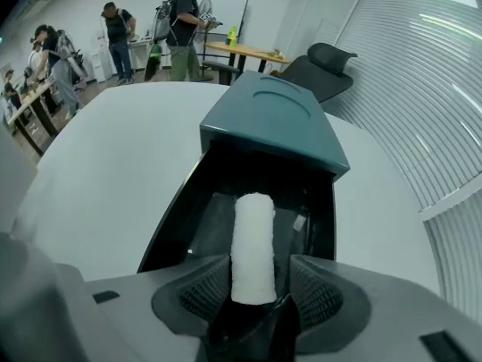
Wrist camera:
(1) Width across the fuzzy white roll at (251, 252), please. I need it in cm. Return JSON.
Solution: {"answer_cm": 3.3}
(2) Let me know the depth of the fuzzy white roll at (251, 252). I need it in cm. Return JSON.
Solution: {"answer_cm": 9.9}
